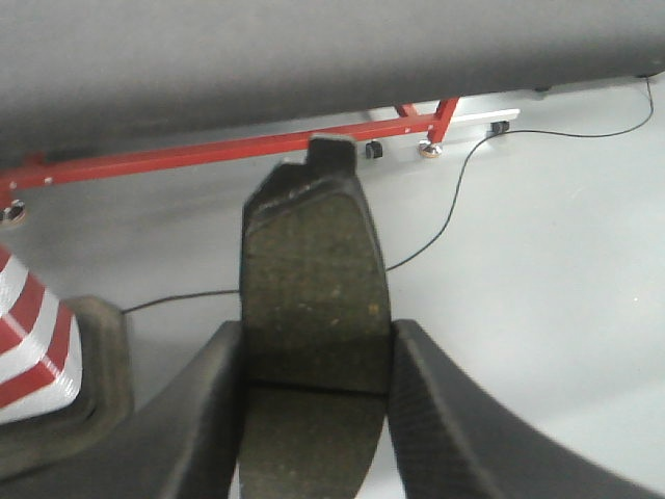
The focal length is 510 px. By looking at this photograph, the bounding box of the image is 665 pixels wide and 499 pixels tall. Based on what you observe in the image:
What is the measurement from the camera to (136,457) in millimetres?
71

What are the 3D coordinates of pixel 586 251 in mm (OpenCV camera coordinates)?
(814, 72, 1568)

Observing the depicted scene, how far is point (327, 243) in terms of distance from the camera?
11.6 cm

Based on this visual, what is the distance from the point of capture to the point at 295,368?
0.119 m

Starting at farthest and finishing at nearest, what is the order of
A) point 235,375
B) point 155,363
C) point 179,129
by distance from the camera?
1. point 155,363
2. point 179,129
3. point 235,375

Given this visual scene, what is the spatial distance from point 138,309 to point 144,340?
0.325 ft

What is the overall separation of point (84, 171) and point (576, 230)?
1490mm

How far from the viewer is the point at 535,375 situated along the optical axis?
1290 mm

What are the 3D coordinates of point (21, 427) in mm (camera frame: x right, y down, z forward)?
(-609, 411, 1060)

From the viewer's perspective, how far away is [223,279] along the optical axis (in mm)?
1400

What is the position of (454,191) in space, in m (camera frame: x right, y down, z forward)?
(0.448, -0.118, 1.691)

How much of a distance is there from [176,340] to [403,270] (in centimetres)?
64.7

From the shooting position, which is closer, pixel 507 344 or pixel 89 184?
pixel 507 344

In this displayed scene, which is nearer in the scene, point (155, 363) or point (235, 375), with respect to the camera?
point (235, 375)

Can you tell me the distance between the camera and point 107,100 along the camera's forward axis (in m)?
0.580

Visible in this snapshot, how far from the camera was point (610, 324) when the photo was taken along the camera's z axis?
1406 millimetres

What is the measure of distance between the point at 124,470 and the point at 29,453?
1210mm

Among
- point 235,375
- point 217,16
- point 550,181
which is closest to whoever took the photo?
point 235,375

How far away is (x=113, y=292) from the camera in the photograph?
134.9 centimetres

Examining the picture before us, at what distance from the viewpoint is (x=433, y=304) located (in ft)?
4.606

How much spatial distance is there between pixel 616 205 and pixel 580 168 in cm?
18.0

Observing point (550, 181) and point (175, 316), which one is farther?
point (550, 181)

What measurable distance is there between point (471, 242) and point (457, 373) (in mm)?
1522
